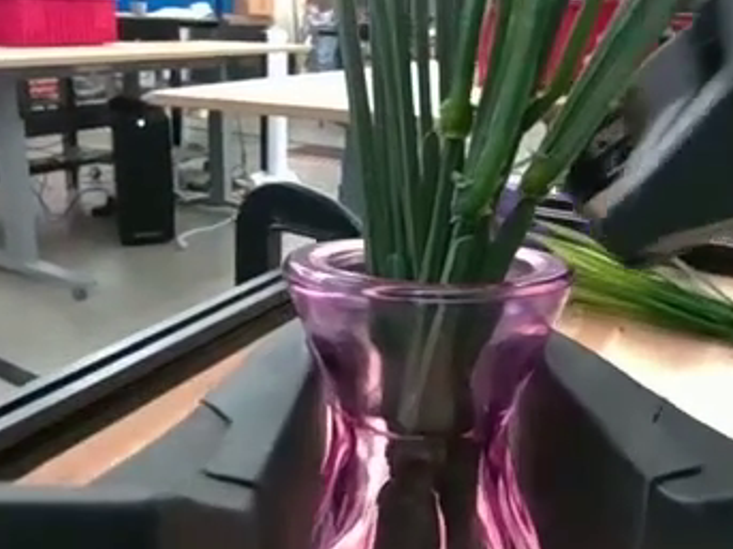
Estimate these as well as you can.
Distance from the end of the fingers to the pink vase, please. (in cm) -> 2.7 cm, roughly.
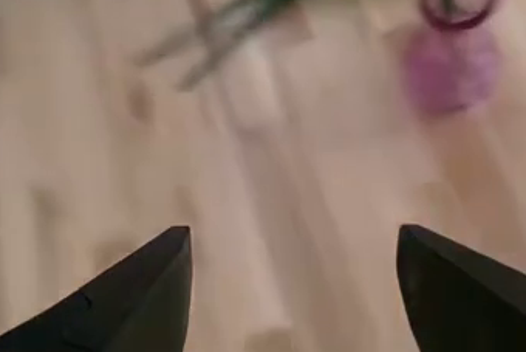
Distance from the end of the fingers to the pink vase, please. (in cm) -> 28.2 cm, roughly.
